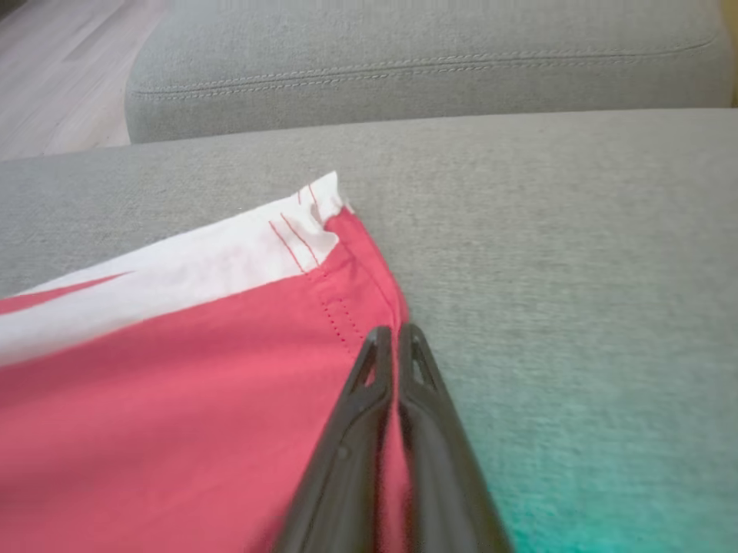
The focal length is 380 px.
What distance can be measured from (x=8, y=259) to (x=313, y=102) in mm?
236

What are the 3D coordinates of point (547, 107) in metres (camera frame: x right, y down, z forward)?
(0.139, -0.132, 0.296)

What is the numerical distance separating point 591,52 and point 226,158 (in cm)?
27.1

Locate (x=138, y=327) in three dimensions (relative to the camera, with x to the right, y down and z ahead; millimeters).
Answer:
(-75, 17, 126)

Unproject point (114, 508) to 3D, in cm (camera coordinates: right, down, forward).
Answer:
(-6.5, 6.0, 9.4)

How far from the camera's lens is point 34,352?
123mm

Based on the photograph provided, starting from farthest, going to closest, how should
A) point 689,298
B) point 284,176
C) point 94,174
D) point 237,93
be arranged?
point 237,93, point 94,174, point 284,176, point 689,298

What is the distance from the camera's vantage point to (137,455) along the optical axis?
101 millimetres

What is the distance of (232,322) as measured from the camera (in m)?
0.124

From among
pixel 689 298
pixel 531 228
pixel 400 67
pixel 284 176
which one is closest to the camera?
pixel 689 298

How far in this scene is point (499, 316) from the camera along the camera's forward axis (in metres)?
0.113

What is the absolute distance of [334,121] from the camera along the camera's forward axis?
328mm

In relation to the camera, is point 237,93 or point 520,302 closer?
point 520,302

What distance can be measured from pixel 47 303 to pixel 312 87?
256 millimetres

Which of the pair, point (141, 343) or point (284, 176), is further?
point (284, 176)

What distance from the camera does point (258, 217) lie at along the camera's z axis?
5.88 inches

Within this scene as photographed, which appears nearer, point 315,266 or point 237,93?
point 315,266

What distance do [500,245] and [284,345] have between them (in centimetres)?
7.9

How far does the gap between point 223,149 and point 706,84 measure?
360 mm

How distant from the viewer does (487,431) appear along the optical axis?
0.093 metres

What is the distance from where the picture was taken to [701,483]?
7.8 centimetres

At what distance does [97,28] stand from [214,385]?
6.456 feet

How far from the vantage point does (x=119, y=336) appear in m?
0.125
